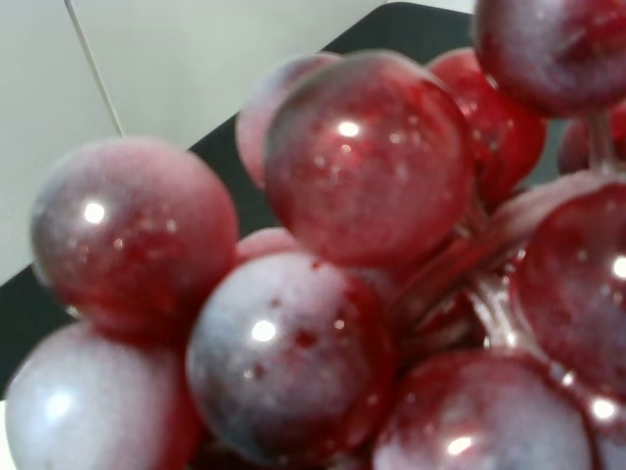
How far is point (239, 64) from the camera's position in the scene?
24.42 inches

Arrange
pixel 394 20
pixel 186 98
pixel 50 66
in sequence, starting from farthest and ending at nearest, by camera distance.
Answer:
pixel 394 20, pixel 186 98, pixel 50 66

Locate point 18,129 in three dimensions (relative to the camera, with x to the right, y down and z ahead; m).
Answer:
(-0.243, -0.088, 0.485)

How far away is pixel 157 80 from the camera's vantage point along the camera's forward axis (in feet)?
1.850

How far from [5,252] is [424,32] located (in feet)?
1.596

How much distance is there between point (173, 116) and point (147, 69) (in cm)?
5.4

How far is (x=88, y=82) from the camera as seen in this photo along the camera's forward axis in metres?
0.514

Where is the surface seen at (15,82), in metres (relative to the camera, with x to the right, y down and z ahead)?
(-0.237, -0.122, 0.469)

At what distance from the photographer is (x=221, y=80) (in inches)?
24.06

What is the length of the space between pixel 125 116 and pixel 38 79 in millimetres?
88

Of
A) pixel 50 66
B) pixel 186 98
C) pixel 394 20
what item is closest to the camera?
pixel 50 66

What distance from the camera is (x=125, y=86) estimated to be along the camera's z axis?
0.542m

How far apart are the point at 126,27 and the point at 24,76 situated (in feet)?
0.325

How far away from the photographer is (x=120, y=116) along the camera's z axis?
1.809 feet

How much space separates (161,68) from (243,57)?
3.76 inches

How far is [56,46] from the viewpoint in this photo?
0.481 meters

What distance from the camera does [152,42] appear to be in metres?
0.546

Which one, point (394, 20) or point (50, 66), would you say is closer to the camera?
point (50, 66)

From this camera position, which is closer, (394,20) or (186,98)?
(186,98)

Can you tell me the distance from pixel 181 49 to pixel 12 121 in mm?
169

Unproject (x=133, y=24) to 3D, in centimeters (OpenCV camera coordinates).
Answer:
(-16.2, -18.7, 52.5)

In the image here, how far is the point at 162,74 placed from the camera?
1.854 feet

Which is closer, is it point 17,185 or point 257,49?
point 17,185
